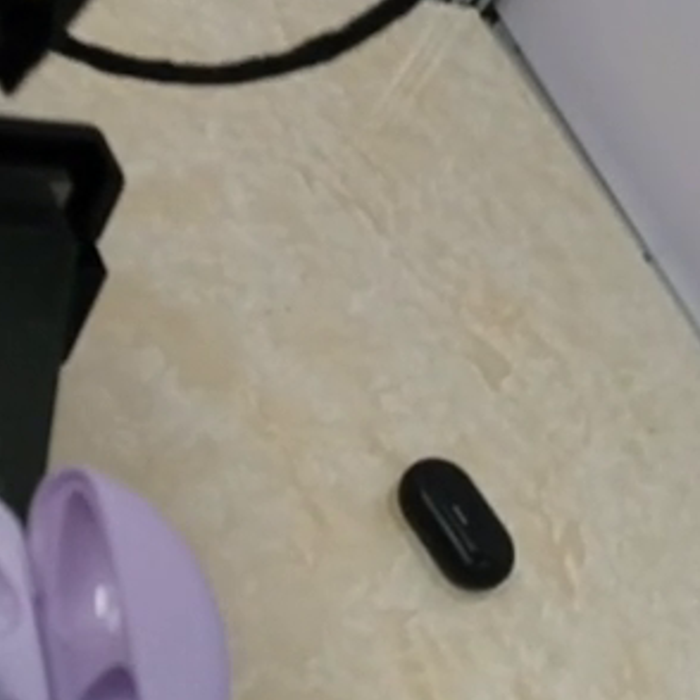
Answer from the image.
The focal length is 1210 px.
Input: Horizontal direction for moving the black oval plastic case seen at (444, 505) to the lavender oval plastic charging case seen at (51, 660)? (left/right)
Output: left
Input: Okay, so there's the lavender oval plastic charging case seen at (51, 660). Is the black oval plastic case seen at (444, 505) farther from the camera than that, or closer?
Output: farther
